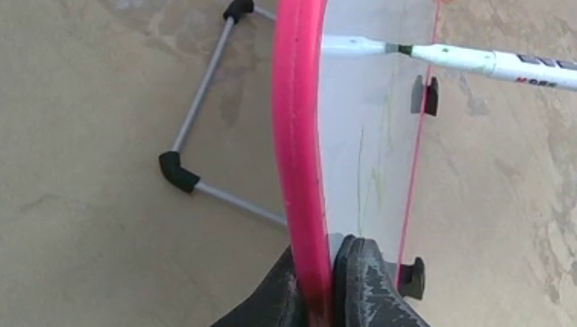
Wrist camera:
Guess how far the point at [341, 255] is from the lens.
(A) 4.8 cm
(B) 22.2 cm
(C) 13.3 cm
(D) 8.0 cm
(C) 13.3 cm
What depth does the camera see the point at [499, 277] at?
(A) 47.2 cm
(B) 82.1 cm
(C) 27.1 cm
(A) 47.2 cm
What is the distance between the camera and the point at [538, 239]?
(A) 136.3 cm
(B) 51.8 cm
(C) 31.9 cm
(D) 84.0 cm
(B) 51.8 cm
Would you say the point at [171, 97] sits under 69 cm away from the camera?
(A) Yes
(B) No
(A) Yes
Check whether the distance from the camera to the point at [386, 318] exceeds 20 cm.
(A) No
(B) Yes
(A) No
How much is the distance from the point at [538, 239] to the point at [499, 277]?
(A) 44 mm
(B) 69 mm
(B) 69 mm
